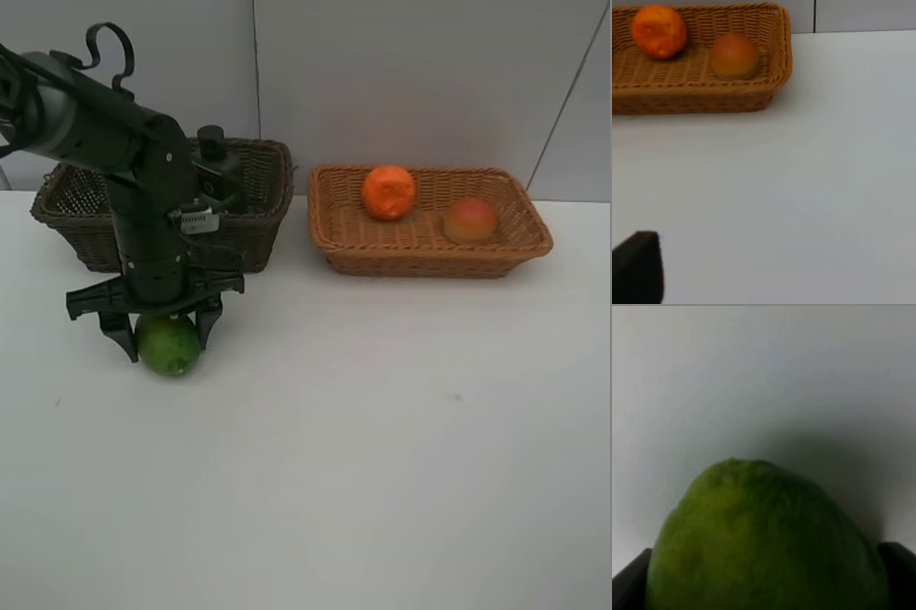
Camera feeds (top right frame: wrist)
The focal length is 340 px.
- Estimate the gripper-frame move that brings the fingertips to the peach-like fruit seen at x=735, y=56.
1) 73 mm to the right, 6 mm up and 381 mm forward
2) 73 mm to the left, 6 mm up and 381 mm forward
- 2)
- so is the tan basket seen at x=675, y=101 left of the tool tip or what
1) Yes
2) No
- 1)
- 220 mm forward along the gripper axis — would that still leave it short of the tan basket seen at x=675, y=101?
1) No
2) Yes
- 2)
